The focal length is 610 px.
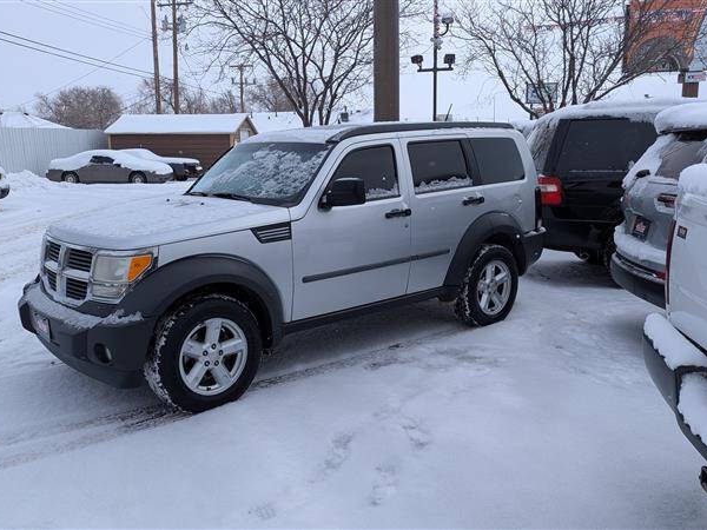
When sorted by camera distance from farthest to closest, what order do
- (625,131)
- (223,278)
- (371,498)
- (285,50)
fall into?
(285,50) → (625,131) → (223,278) → (371,498)

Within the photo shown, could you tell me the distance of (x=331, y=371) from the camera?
15.2 ft

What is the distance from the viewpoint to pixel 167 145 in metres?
36.3

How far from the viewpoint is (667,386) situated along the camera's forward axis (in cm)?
266

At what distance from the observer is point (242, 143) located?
5473 mm

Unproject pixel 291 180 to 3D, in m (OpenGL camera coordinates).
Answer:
(-0.46, 0.63, -4.53)

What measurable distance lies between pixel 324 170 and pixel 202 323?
1475 millimetres

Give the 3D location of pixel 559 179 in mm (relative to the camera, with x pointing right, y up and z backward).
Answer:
(2391, 995, -7219)

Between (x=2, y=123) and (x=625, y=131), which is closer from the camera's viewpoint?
(x=625, y=131)

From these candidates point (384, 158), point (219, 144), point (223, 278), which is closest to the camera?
point (223, 278)

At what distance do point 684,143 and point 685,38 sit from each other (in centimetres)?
1232

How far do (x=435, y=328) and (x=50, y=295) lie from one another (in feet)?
10.9

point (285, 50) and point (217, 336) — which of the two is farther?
point (285, 50)

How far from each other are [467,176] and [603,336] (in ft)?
6.11

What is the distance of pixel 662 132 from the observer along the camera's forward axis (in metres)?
5.50

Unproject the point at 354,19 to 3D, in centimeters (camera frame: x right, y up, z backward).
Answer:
(1, 611, -1515)

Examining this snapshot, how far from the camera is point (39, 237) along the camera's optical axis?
10.9m

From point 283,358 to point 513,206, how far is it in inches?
105

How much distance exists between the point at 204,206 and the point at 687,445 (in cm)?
342

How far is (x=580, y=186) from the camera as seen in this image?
7088mm

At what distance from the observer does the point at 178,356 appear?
3.70 metres

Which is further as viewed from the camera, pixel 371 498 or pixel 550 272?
pixel 550 272

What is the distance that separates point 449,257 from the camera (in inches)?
210
